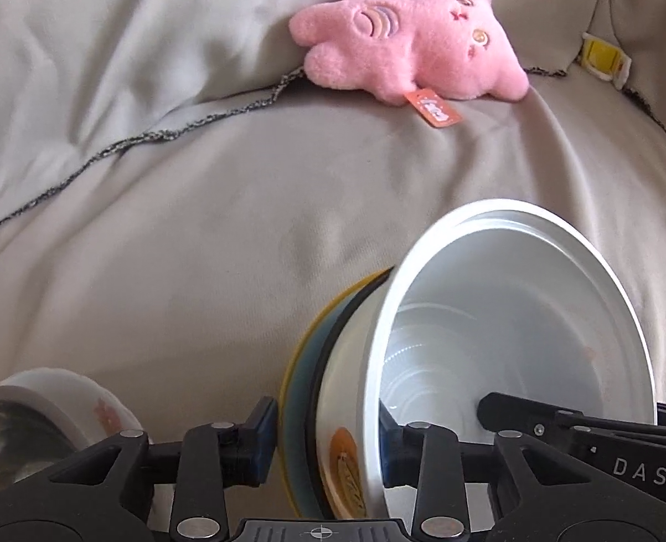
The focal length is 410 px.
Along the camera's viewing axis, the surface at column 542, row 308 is 16 cm out.
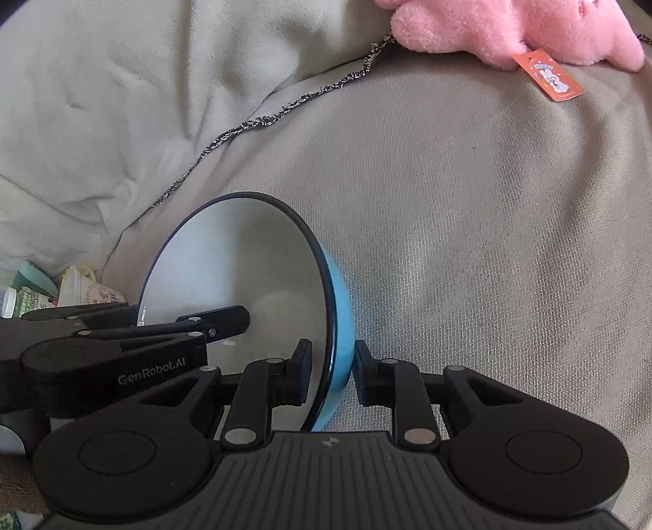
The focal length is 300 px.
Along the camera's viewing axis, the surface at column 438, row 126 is 18 cm out.
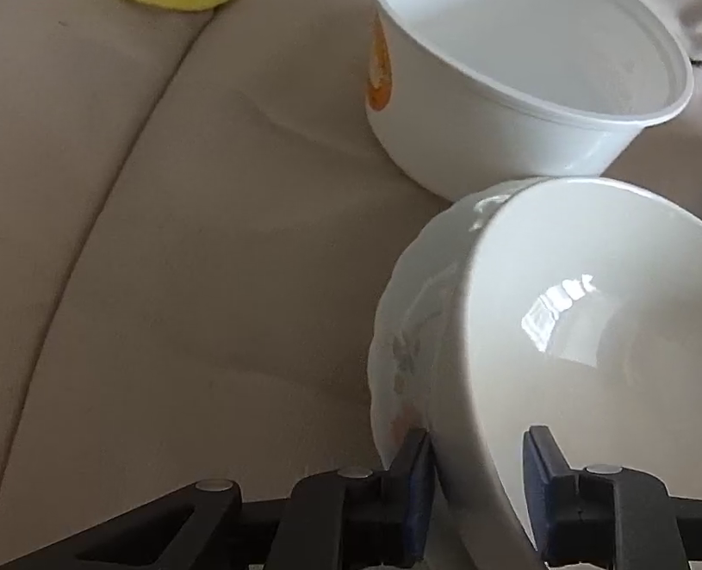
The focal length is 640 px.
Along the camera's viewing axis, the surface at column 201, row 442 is 20 cm out.
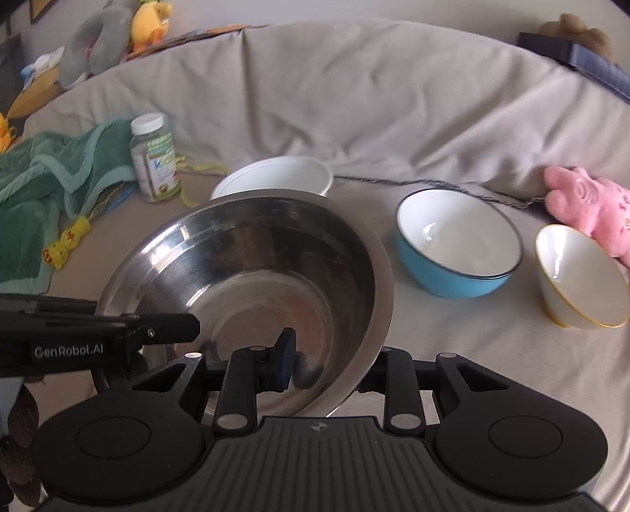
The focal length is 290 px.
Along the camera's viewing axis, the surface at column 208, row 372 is 8 cm out.
